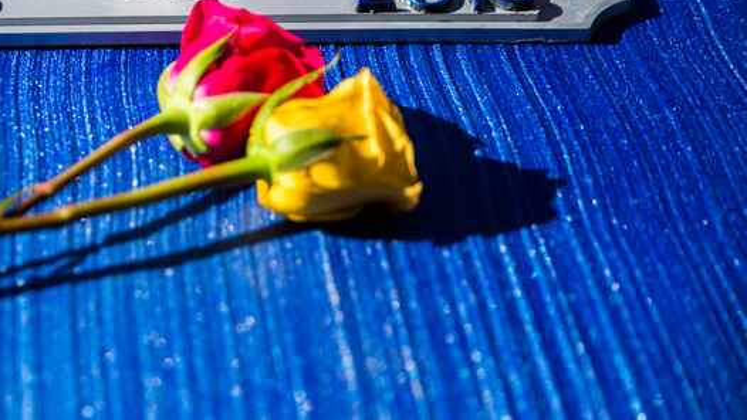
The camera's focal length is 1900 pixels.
Prompt: Need depth of the yellow rose at (345, 158) from the camera. Reply in plain English.
Response: 40.1cm or so.

Prompt: For this image, is the camera closer to the surface at (724, 24) or not, when compared with the red rose bud at (229, 77)? Yes or no?
Response: no

Prompt: If I'm looking through this camera, how far away is the engraved metal nameplate at (132, 10)? Reply in plain English.
Response: Roughly 47.8cm.

Prompt: Could you estimate how far the surface at (225, 26) is from the camera? Reply in plain English.
Response: It's roughly 42.0cm from the lens.

Prompt: Range to the surface at (205, 264)? Reply in plain English.
Response: Estimated at 42.6cm.

Prompt: Range to the surface at (661, 222)? Reply in plain English.
Response: It's 43.9cm away.

